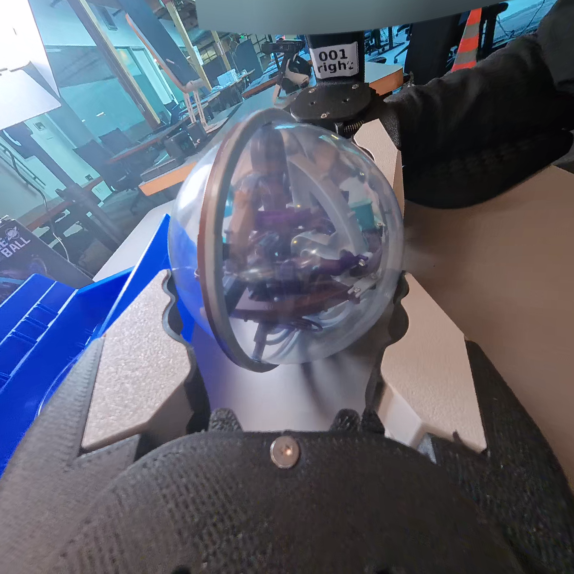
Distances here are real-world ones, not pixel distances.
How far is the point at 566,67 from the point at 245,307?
1.222ft

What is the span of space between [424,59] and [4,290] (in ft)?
4.410

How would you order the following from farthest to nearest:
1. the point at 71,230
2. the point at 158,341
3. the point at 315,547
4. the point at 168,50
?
the point at 71,230, the point at 168,50, the point at 158,341, the point at 315,547

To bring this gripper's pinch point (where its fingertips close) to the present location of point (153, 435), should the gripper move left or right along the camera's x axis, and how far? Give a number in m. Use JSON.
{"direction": "left", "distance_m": 0.033}

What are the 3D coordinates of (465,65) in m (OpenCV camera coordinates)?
(1.209, -1.503, 1.630)

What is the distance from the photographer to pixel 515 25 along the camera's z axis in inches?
112.62

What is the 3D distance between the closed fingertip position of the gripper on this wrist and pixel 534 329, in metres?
0.174

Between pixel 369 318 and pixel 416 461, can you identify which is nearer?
pixel 416 461

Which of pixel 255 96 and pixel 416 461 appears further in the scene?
pixel 255 96

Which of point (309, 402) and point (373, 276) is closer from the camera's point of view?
point (373, 276)

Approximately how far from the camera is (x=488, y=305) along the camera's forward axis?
185 millimetres

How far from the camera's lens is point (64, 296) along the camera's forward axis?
34.9cm

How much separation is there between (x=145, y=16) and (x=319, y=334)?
134.5 cm

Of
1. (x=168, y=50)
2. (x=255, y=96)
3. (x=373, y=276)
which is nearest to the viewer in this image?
(x=373, y=276)

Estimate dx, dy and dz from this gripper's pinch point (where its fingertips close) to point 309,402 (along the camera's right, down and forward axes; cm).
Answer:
(1.7, 10.3, 3.1)

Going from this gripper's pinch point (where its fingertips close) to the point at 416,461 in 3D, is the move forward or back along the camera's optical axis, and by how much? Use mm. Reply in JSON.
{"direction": "back", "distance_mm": 104}

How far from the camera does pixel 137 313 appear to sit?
0.305 feet

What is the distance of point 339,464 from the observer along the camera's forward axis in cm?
4.8

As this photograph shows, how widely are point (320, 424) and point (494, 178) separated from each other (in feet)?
1.009

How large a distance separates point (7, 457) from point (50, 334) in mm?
134

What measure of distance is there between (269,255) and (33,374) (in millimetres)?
358

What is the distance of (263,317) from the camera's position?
0.108 m

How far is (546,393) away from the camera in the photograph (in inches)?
5.49

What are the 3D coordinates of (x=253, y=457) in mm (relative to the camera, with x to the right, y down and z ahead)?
(-7, 35, 49)

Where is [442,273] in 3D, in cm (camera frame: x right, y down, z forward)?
(14.2, -1.2, 21.9)

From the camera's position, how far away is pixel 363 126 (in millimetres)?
201

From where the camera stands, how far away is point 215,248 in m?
0.090
